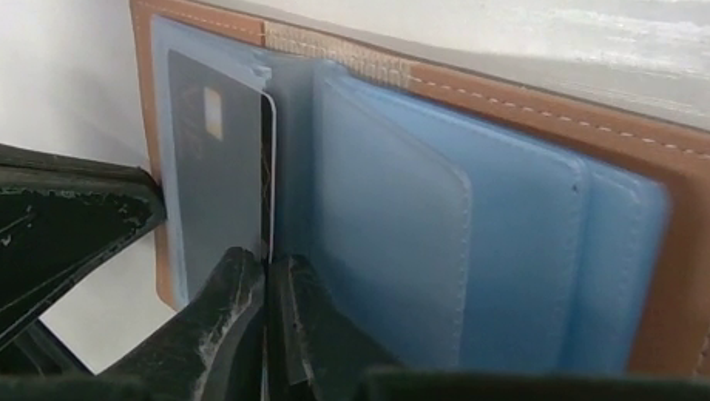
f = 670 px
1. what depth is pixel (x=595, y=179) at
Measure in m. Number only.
0.100
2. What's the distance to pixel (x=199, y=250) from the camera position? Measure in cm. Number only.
18.3
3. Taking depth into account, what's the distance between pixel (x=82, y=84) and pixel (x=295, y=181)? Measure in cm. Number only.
13.3
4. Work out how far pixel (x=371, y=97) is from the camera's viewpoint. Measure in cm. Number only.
12.5
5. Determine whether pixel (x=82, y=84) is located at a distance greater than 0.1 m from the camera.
Yes.
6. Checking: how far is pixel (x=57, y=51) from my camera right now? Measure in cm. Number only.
24.4
